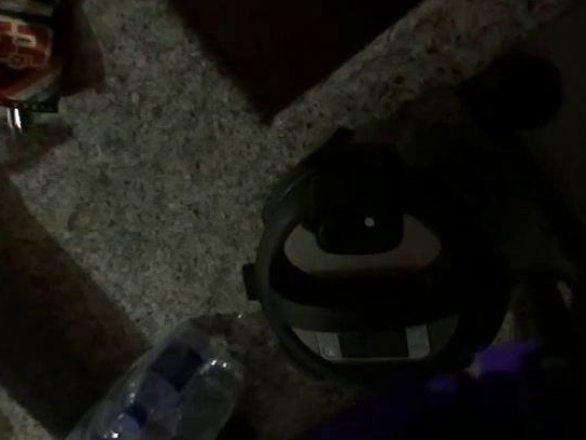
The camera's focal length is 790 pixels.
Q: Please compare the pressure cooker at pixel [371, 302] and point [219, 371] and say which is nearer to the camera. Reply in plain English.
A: The nearer one is the pressure cooker at pixel [371, 302].
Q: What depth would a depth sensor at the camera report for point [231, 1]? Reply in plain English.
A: Around 1.032 metres.
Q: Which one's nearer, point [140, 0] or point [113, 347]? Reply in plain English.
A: point [140, 0]
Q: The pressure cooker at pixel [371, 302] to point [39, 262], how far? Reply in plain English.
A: 0.562 metres or so.
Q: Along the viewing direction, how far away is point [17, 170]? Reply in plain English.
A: About 1.041 metres from the camera.
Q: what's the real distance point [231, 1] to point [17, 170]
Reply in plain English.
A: Around 0.334 metres, point to point.
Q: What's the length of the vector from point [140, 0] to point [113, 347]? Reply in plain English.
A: 0.463 metres
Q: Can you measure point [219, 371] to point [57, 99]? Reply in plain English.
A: They're about 0.376 metres apart.
